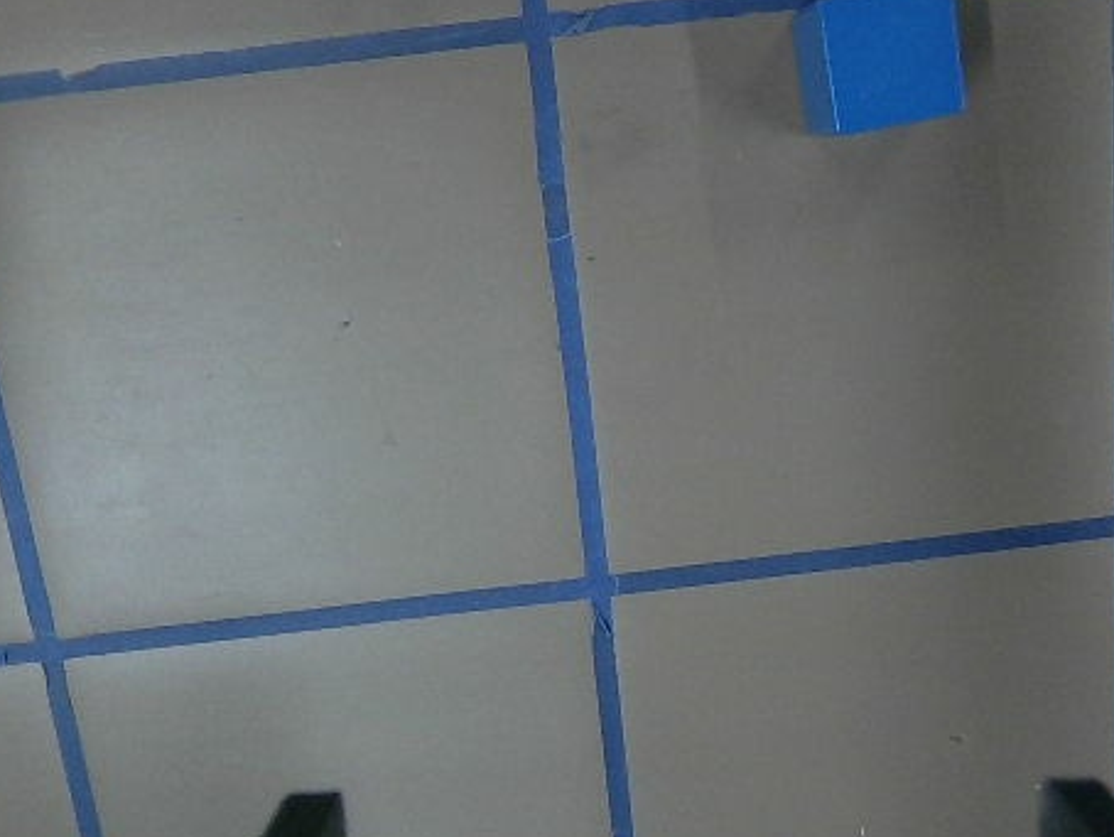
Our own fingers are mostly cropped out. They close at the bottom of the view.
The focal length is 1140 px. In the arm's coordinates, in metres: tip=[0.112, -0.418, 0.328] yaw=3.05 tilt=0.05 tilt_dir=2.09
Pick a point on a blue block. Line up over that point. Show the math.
Blue block: at (877, 50)
Where the gripper would land: (608, 417)
Error right in the image ≈ 0.098 m
Error up in the image ≈ 0.143 m
Image right, in the arm's axes = (cos(yaw), sin(yaw)) = (cos(3.05), sin(3.05)) = (-0.996, 0.091)
Image up, in the arm's axes = (-sin(yaw), cos(yaw)) = (-0.091, -0.996)
Move = error right · image right + error up · image up = 0.098 · (-0.996, 0.091) + 0.143 · (-0.091, -0.996) = (-0.111, -0.134) m
Goal = tip + move = (0.112, -0.418) + (-0.111, -0.134) = (0.001, -0.552) m
Distance to move = √((-0.111)² + (-0.134)²) = 0.174 m
Lined up to begin with (within 0.02 m)? 0.174 ≥ 0.02, so no
